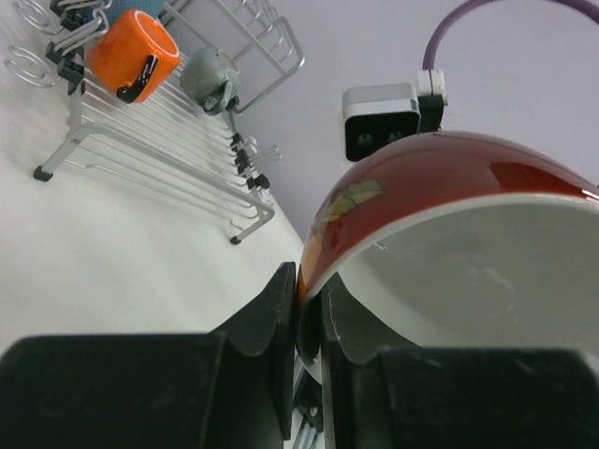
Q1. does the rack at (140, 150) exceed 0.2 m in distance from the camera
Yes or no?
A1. yes

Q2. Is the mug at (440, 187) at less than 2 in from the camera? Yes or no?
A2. no

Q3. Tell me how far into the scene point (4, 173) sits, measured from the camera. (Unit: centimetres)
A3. 35.0 cm

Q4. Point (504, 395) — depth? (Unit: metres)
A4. 0.030 m

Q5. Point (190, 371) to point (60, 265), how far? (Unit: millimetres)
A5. 391 mm

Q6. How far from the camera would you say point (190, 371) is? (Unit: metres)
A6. 0.036 m

